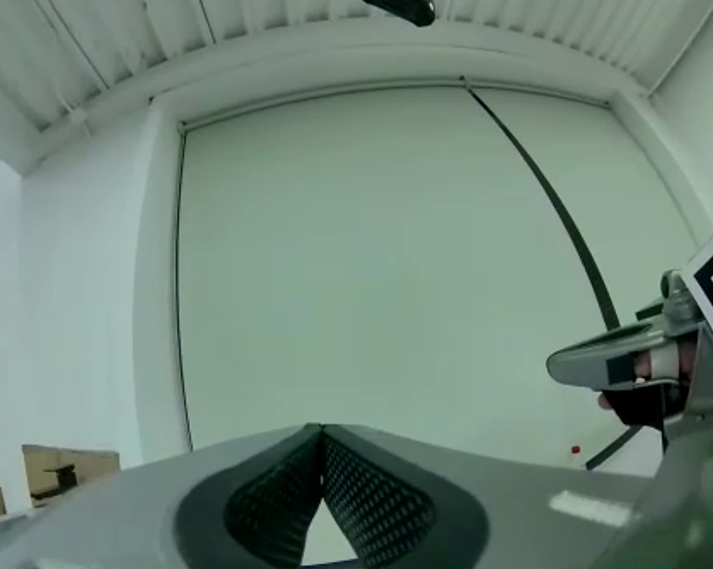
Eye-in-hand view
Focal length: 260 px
Q: Is the spot at (x=376, y=68) in front of the spot at (x=515, y=208), as seen from the camera? Answer yes or no.
A: no
Q: Is distance camera to the spot at (x=295, y=234) smaller than 2000 mm? Answer yes or no.
A: yes
Q: Relative to the camera, is the spot at (x=331, y=312) nearer than the spot at (x=415, y=123)? Answer yes or no.
A: yes
Q: For this image, determine the depth of the spot at (x=301, y=101). Use millimeters.
A: 1233 mm
